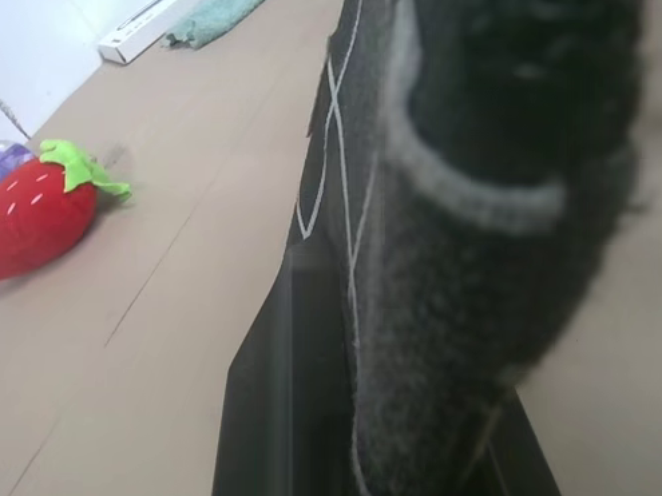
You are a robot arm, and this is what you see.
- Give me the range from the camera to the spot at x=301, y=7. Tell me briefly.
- Roughly 44.3 cm.
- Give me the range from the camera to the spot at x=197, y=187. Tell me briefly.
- Roughly 31.4 cm.
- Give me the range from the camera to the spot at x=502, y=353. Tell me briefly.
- Roughly 4.6 cm.
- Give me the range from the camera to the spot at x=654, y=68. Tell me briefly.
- Roughly 20.0 cm.
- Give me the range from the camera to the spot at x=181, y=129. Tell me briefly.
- Roughly 38.6 cm.
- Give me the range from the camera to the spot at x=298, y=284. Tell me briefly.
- Roughly 6.9 cm.
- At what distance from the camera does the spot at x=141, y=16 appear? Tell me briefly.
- Roughly 63.3 cm from the viewpoint.
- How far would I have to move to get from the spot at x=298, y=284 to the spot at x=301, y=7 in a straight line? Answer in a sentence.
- That's roughly 43.0 cm.
